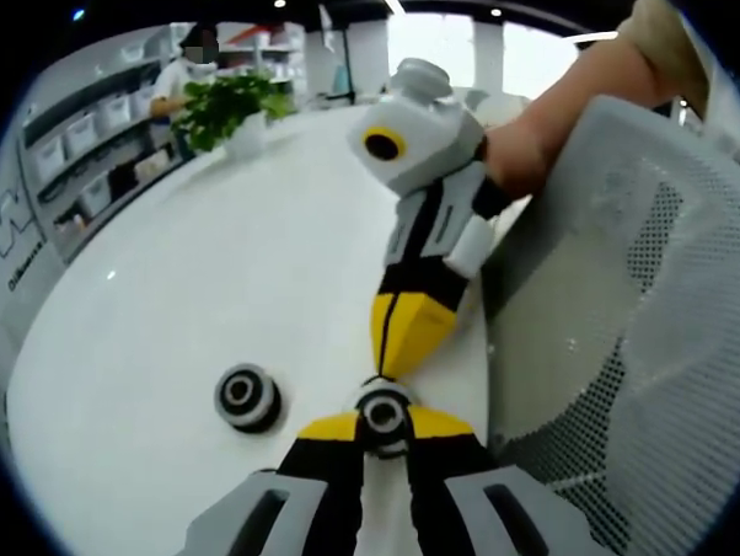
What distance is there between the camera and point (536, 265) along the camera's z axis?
0.599 feet

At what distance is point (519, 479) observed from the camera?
47 millimetres

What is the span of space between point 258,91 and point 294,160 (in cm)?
26.9

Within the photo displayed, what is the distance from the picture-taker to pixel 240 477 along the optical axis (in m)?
0.107

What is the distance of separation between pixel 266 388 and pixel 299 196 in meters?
0.303

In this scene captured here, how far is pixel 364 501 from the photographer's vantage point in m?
0.099

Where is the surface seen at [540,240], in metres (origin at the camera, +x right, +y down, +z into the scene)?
(0.135, -0.032, 0.176)

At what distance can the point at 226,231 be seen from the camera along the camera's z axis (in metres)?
0.321

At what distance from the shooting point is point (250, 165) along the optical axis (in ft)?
1.907

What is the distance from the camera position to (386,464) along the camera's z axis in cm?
11.4

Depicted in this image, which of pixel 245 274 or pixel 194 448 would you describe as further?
pixel 245 274

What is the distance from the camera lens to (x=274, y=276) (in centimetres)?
23.7

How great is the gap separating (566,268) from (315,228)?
0.835 feet

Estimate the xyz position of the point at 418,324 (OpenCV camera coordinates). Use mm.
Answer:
(25, 24, 134)

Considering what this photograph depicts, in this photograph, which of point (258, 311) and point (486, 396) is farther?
point (258, 311)

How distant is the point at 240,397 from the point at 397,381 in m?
0.097

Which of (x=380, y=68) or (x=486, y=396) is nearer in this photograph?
(x=486, y=396)

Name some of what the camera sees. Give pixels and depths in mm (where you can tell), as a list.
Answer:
- small metal wheel (384, 410): 124 mm
- white table (220, 260): 270 mm
- mesh chair (615, 359)
